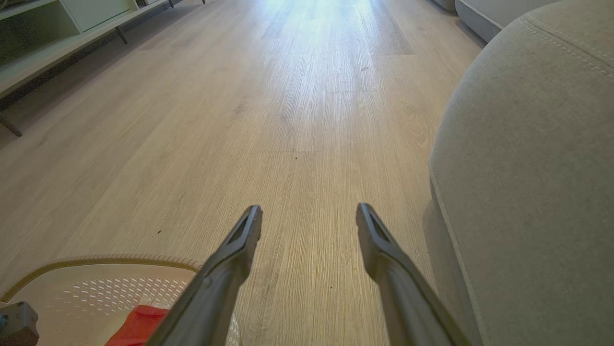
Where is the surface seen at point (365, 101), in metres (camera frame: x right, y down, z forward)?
(0.194, -0.237, 0.781)

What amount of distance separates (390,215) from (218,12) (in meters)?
2.149

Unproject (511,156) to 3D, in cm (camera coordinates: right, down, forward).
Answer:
(18.4, -1.6, 20.9)

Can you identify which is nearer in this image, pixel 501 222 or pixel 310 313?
pixel 501 222

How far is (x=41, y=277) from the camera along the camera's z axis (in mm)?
288

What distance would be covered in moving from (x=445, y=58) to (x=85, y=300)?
1.255 m

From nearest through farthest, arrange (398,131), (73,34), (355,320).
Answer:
(355,320)
(398,131)
(73,34)

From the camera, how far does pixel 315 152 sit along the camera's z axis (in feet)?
2.062

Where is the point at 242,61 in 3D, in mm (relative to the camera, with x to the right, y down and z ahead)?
(-303, -532, 1120)

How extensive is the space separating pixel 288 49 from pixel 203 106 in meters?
0.570

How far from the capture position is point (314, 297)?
1.268 feet

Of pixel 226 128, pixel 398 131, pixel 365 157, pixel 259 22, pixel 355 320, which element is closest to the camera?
pixel 355 320

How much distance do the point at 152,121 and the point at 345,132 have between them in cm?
66.1

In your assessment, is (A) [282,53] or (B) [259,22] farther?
(B) [259,22]

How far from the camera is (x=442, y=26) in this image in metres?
1.202

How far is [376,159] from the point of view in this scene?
592 millimetres

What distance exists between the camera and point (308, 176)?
22.56 inches

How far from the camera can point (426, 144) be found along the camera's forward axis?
0.609 metres

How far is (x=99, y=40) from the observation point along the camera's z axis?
152.8 centimetres

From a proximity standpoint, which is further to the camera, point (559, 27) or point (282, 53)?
point (282, 53)

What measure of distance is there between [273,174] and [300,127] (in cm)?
19.7

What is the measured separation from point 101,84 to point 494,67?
4.896 feet

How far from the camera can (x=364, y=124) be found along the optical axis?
0.694 metres
